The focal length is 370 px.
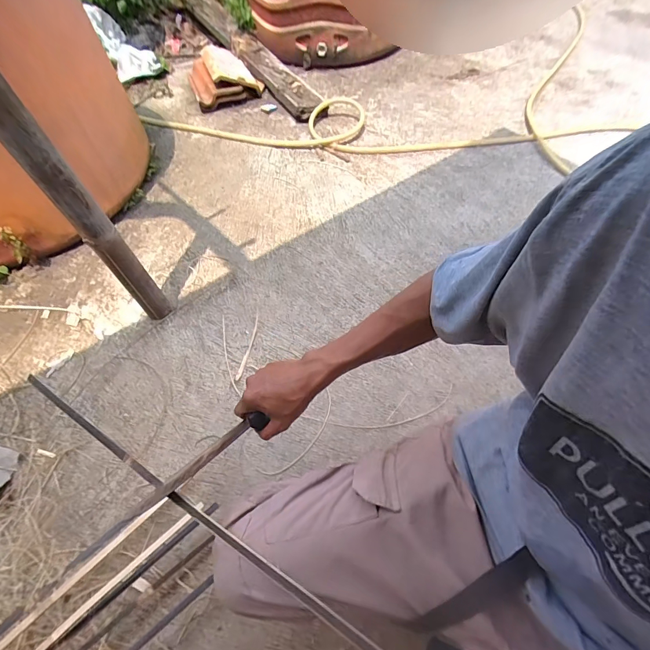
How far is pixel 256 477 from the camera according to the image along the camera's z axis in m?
0.73

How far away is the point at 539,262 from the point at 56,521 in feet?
2.87

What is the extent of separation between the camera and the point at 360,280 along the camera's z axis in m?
0.99

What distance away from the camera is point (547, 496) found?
0.32 meters

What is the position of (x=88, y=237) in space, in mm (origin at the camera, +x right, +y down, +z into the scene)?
(-439, -163, 686)

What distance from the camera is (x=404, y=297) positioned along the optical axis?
43.8 centimetres

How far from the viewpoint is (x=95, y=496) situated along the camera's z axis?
71.0cm

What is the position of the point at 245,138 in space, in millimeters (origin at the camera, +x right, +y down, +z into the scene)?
(-285, -668, 1318)

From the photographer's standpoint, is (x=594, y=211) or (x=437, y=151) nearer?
(x=594, y=211)

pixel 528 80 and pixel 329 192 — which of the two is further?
pixel 528 80

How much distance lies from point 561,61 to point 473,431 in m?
1.80

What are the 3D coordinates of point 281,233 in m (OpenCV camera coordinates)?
(-0.128, -0.271, 1.090)

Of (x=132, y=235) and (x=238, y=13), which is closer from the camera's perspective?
(x=132, y=235)

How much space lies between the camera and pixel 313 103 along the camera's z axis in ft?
4.47

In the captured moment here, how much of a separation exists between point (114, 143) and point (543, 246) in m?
1.16

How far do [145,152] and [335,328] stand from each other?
2.852 feet

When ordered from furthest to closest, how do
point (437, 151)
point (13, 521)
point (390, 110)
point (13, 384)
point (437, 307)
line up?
point (390, 110)
point (437, 151)
point (13, 384)
point (13, 521)
point (437, 307)

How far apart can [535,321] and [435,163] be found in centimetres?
113.0

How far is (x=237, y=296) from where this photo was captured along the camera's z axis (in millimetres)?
963

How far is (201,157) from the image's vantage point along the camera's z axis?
1.26m

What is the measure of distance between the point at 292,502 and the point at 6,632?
1.723 ft

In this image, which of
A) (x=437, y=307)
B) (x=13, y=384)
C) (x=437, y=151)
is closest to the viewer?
(x=437, y=307)

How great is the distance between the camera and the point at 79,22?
83.8cm
